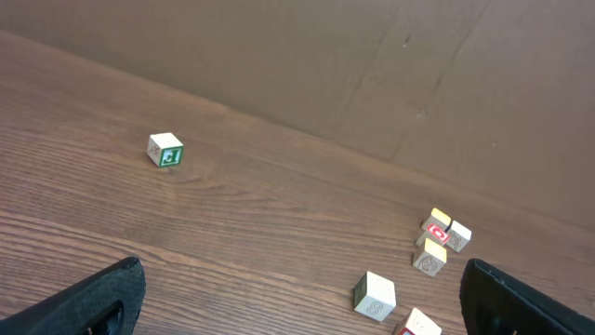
Which vertical line of a 3x3 composition grid lies farther from the pale block at pixel (x=459, y=233): left or right? Answer: Left.
If someone wants the gripper to touch the pale block at pixel (x=459, y=233), which way, right or left, should they move it in the camera's view? Answer: Right.
